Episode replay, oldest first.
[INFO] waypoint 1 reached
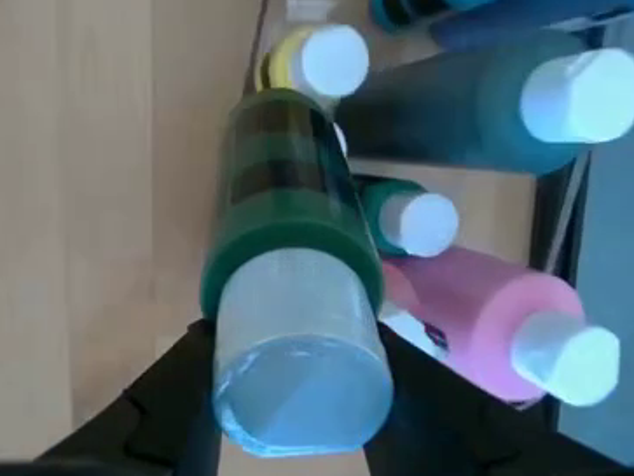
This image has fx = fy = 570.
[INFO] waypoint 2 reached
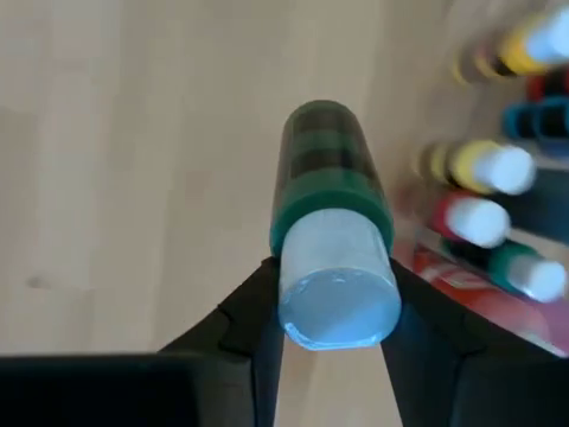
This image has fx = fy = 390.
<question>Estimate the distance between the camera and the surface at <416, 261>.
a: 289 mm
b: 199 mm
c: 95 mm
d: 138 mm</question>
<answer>a</answer>
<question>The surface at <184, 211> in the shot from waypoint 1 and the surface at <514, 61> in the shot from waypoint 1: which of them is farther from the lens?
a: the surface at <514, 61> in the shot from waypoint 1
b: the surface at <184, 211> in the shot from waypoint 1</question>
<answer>b</answer>
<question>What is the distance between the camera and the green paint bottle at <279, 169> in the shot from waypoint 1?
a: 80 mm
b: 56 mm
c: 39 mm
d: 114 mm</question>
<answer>d</answer>
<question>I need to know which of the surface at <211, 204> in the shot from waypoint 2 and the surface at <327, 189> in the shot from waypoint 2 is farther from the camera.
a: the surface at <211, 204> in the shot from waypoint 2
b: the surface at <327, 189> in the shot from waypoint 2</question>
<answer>a</answer>
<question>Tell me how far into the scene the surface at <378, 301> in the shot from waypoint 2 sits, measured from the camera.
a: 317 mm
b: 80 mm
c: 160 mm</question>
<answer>b</answer>
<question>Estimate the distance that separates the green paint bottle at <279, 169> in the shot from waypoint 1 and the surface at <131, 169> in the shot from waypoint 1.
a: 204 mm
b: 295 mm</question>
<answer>a</answer>
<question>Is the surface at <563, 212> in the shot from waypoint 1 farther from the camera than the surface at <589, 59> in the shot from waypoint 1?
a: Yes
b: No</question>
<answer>a</answer>
